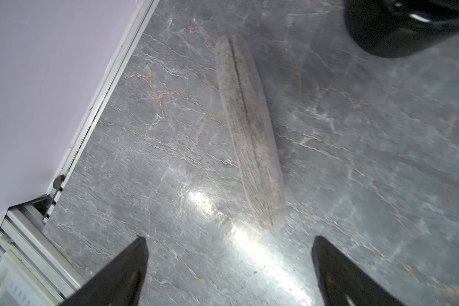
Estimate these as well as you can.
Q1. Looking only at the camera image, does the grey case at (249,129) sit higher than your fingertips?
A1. Yes

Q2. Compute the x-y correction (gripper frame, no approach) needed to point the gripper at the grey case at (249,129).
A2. 19 mm right; 40 mm up

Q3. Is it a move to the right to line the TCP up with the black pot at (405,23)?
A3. Yes

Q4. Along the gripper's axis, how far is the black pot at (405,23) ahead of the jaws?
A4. 79 mm

